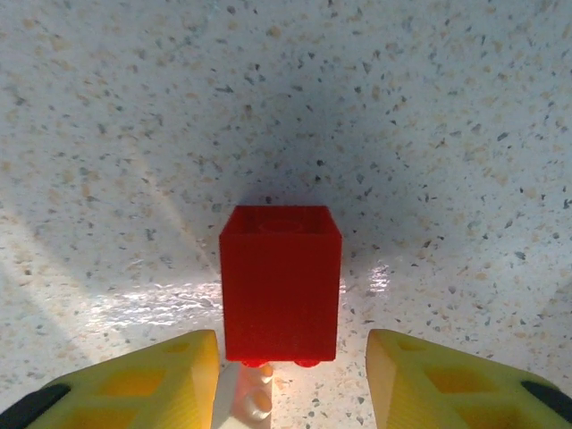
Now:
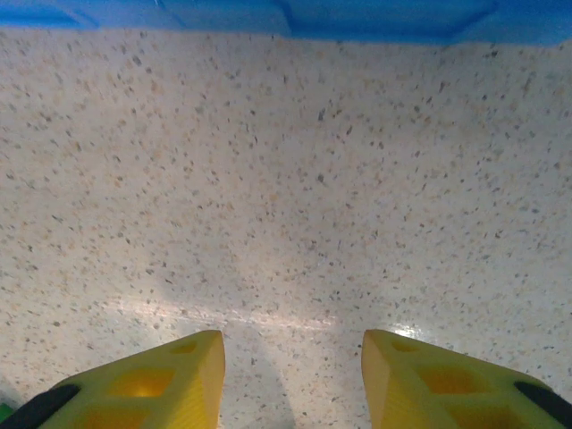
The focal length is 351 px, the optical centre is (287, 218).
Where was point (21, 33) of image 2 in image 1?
out of view
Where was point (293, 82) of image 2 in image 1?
out of view
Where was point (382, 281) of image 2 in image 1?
[329, 23]
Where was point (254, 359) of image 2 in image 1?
[150, 230]
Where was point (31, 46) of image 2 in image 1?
out of view
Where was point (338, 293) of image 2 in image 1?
[258, 68]
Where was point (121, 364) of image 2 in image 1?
on the gripper
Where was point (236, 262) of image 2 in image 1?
[63, 49]
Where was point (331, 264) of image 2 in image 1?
[230, 10]
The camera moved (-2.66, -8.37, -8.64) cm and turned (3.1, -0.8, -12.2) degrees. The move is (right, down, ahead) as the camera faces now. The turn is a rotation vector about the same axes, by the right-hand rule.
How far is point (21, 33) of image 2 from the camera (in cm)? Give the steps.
Same point in image 1: out of view, so can't triangulate
Depth by eye ≈ 17.7 cm
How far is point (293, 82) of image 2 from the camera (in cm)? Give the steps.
Same point in image 1: out of view, so can't triangulate
Depth by eye ≈ 17.5 cm
